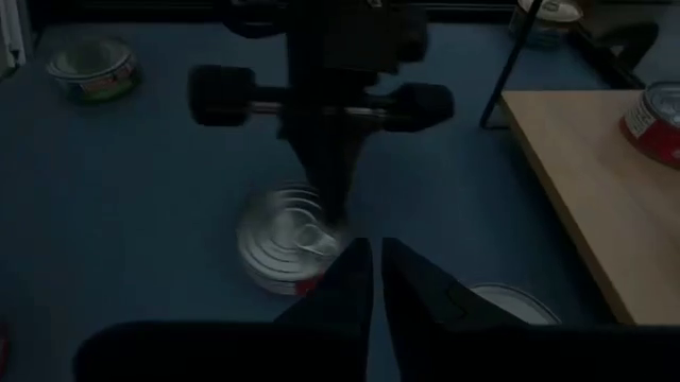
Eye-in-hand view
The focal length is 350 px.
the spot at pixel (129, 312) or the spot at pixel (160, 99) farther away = the spot at pixel (160, 99)
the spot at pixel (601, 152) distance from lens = 301 mm
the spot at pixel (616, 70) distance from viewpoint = 439 mm
